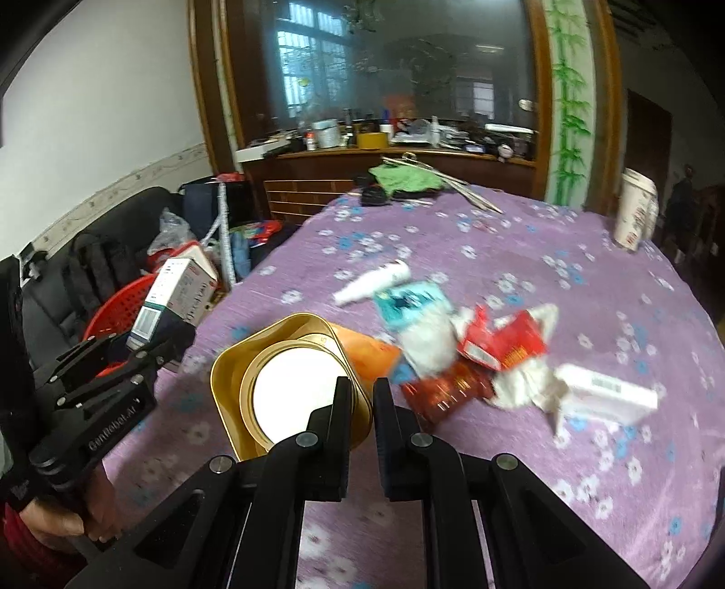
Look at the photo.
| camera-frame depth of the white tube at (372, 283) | 12.7 inches |
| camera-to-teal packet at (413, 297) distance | 11.8 inches |
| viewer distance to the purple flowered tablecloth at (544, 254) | 15.2 inches |
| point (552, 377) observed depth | 6.8 inches |
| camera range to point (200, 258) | 32.8 inches |
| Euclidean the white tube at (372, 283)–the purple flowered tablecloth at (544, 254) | 12.3 inches |
